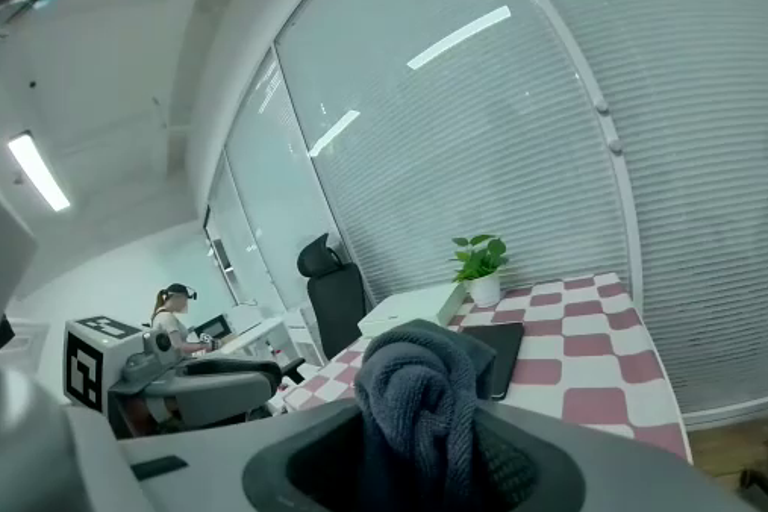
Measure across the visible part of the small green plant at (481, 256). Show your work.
Real span ≈ 15.7 cm
Edge pixels: (451, 260), (504, 254)
Span in pixels = √((504 − 451)² + (260 − 254)²) = 53 px
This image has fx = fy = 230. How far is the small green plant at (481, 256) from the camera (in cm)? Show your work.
Depth = focal length × real span ÷ span in pixels = 230 × 15.7 ÷ 53 = 68.1 cm
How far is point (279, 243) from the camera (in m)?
1.487
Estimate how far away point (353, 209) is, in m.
1.005
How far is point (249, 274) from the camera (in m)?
2.098
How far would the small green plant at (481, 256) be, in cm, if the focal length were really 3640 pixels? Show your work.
Depth = focal length × real span ÷ span in pixels = 3640 × 15.7 ÷ 53 = 1078.3 cm
